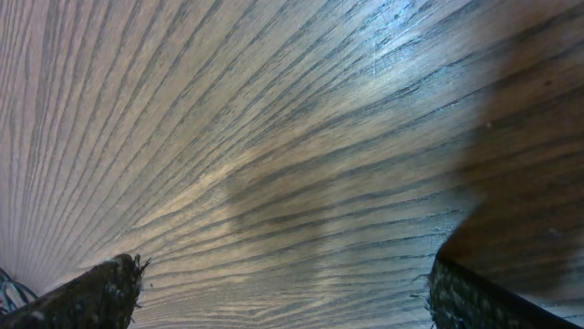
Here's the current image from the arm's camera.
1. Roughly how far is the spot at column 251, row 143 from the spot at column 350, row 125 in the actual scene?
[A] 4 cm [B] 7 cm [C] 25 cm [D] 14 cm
A
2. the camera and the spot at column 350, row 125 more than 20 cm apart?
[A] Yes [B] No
B
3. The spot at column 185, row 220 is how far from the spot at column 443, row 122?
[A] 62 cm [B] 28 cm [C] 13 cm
C
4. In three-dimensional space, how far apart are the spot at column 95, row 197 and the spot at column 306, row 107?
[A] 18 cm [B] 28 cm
A
